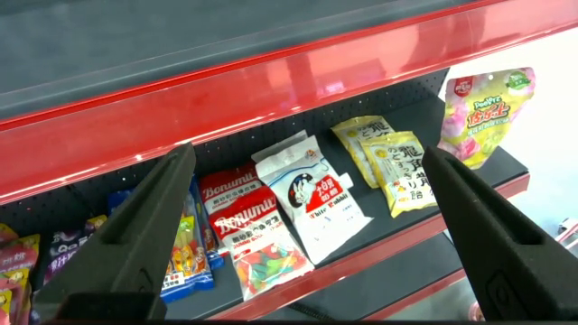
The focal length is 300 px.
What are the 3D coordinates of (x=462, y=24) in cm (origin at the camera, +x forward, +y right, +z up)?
(21.1, 12.4, 10.4)

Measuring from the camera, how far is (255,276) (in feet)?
1.59

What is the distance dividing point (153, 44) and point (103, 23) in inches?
2.59

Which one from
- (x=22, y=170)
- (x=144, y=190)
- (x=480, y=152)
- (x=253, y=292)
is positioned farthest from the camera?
(x=480, y=152)

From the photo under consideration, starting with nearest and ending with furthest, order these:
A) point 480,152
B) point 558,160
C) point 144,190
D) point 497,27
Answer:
1. point 144,190
2. point 497,27
3. point 480,152
4. point 558,160

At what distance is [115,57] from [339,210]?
43.5cm

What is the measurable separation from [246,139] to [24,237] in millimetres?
440

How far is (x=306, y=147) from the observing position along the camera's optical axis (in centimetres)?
60.2

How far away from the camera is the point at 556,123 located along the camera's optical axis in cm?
152.1

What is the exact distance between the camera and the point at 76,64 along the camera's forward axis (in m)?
0.18

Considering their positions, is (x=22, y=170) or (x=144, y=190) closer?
(x=144, y=190)

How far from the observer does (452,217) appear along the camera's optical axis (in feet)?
0.37

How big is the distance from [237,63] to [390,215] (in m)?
0.47

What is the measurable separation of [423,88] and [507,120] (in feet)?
0.72

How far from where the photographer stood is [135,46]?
0.615 feet

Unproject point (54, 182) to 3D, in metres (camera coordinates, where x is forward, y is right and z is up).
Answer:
(0.164, -0.131, -0.008)

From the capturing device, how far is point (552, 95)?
161.2 cm

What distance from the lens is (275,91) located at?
0.19 metres

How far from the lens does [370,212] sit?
0.57m

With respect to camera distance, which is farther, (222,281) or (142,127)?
(222,281)

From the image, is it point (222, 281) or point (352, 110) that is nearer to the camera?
point (222, 281)

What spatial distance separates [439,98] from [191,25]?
73.0cm

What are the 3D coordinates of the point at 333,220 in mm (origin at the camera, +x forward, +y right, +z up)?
(531, 79, -93)
